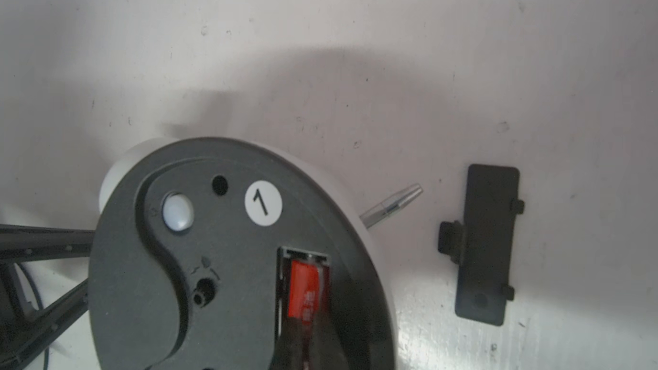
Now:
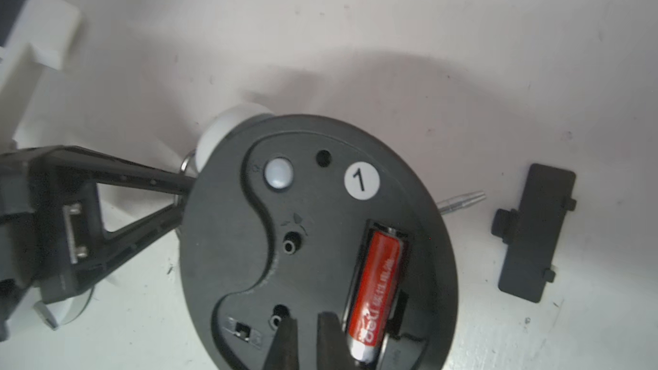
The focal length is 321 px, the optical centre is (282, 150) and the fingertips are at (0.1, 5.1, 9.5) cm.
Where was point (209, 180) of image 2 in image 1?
[105, 236]
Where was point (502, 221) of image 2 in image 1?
[447, 236]
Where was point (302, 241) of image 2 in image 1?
[216, 288]
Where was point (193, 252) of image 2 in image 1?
[104, 323]
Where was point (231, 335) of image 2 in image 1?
out of view
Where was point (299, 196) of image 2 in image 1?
[203, 235]
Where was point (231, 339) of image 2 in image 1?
out of view
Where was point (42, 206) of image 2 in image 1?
out of view
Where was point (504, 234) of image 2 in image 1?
[451, 252]
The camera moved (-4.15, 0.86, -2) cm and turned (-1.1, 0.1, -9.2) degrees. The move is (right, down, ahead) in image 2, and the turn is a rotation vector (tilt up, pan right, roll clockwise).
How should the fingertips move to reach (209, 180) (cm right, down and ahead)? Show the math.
In image 1: (105, 236)
Lens distortion: small
Corrected for the turn = (105, 236) rotated by (1.1, -0.1, 9.2) degrees = (94, 200)
Disparity in x = 94 - 209 = -115 px
Pixels from centre = 94 - 282 = -188 px
Depth = (focal length · move right - pixels from centre · move ahead) / disparity = (321 · (-4.15) - (-188) · (-2)) / (-115) = (-1332.15 - 376) / (-115) = -1708.15 / (-115) = 14.9 cm
Right of the camera = (x - centre x) · depth / focal length = (209 - 282) · 14.9 / 321 = -3.4 cm
Down from the camera = (y - centre y) · depth / focal length = (180 - 150) · 14.9 / 321 = 1.4 cm
From the fingertips = (right, down, depth) - fingertips = (-3.4, 1.4, 14.9) - (0.1, 5.1, 9.5) = (-3.5, -3.7, 5.4) cm
Between the fingers? no
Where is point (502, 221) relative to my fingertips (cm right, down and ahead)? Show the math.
In image 1: (447, 236)
Lens distortion: small
Corrected for the turn = (447, 236) rotated by (1.1, -0.1, 9.2) degrees = (430, 254)
Disparity in x = 430 - 502 = -72 px
Pixels from centre = 430 - 282 = 148 px
Depth = (focal length · move right - pixels from centre · move ahead) / disparity = (321 · (-4.15) - 148 · (-2)) / (-72) = (-1332.15 - (-296)) / (-72) = -1036.15 / (-72) = 14.4 cm
Right of the camera ≈ 9.9 cm
Down from the camera ≈ 3.0 cm
From the fingertips = (right, down, depth) - fingertips = (9.9, 3.0, 14.4) - (0.1, 5.1, 9.5) = (9.8, -2.1, 4.9) cm
Between the fingers? no
